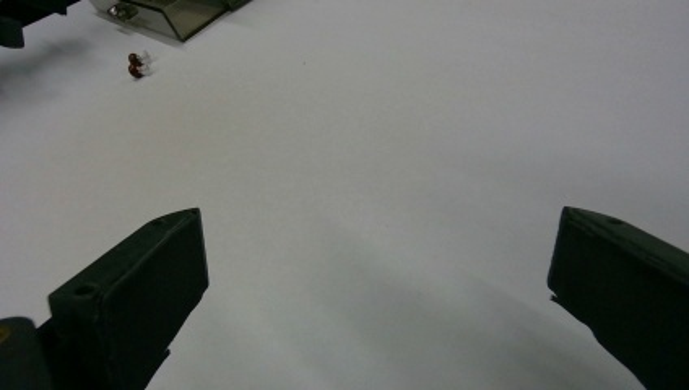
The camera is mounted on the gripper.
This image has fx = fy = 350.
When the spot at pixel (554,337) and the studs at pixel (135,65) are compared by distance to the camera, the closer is the spot at pixel (554,337).
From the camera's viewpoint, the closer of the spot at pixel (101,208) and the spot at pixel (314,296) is the spot at pixel (314,296).
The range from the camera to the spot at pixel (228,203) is 177 mm.
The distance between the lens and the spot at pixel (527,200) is 141 mm.
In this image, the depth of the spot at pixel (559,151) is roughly 152 mm.
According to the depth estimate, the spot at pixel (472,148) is 165 mm from the camera.
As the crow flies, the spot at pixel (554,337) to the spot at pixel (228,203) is 146 mm.
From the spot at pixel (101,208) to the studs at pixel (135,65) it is 156 mm.
